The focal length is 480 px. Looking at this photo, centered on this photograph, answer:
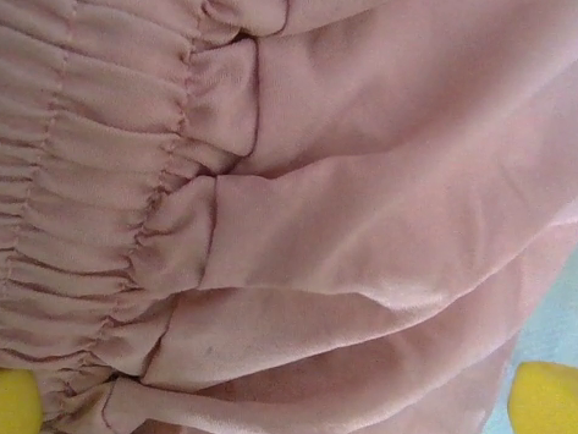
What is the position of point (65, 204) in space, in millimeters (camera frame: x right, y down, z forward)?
(-42, -2, 88)

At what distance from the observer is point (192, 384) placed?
10.6 cm

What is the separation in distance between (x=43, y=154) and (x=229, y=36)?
43 millimetres

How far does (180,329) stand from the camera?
0.10 metres

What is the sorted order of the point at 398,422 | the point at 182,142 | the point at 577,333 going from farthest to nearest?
1. the point at 577,333
2. the point at 398,422
3. the point at 182,142

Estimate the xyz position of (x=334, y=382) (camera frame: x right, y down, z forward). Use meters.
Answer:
(0.011, 0.040, 0.117)

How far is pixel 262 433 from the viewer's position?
0.351 feet

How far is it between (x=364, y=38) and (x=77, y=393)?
0.331ft

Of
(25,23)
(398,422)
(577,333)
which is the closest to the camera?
(25,23)

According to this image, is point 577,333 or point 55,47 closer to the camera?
point 55,47

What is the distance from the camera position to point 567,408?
80mm

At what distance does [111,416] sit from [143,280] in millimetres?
31

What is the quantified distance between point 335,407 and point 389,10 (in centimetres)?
9.4

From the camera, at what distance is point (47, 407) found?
9.9 centimetres

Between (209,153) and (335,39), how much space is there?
38 millimetres

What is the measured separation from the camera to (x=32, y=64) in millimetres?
76

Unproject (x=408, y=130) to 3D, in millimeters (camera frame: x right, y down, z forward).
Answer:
(28, -21, 116)

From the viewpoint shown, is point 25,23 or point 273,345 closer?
point 25,23

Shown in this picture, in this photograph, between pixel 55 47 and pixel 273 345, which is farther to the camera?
pixel 273 345

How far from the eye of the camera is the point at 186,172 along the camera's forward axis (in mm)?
101

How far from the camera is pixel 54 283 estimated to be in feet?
0.30

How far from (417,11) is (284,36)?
0.04 meters

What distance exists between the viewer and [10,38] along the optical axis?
0.241ft
